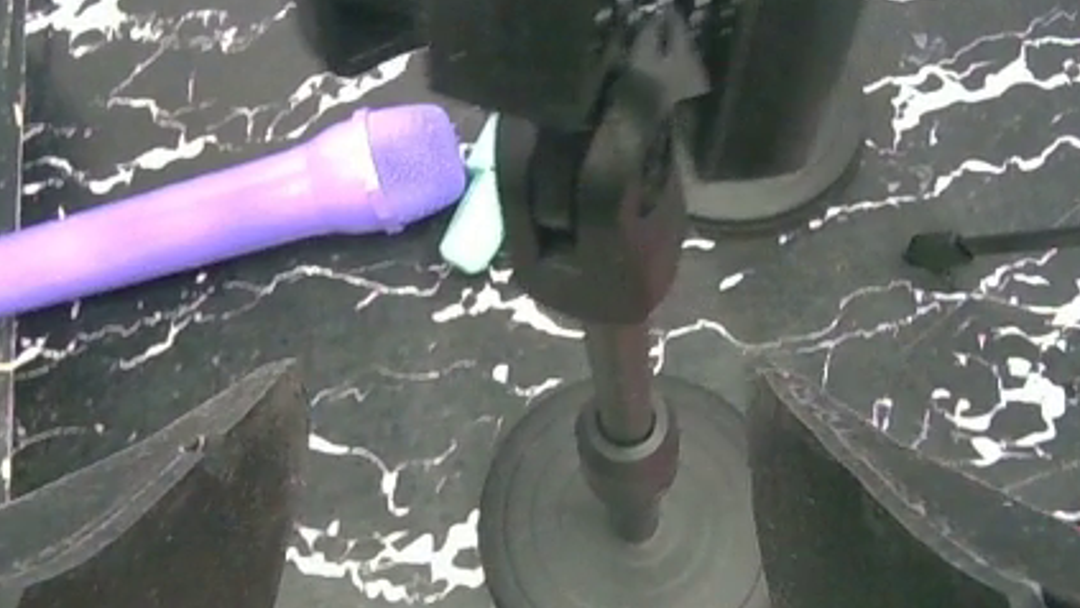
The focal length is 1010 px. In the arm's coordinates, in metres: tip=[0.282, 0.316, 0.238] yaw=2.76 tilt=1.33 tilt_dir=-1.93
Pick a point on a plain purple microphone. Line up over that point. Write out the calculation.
Plain purple microphone: at (381, 169)
Going straight down, the gripper lands at: (522, 388)
Gap right in the image ~ -0.070 m
Gap up in the image ~ 0.148 m
Image right, in the arm's axes = (cos(yaw), sin(yaw)) = (cos(2.76), sin(2.76)) = (-0.928, 0.372)
Image up, in the arm's axes = (-sin(yaw), cos(yaw)) = (-0.372, -0.928)
Move = gap right * image right + gap up * image up = -0.070 * (-0.928, 0.372) + 0.148 * (-0.372, -0.928) = (0.010, -0.163) m
Target = tip + move = (0.282, 0.316) + (0.010, -0.163) = (0.292, 0.153) m
Distance to move = sqrt(0.010**2 + (-0.163)**2) = 0.163 m
Lined up before the move (within 0.02 m)? 0.163 >= 0.02, so no
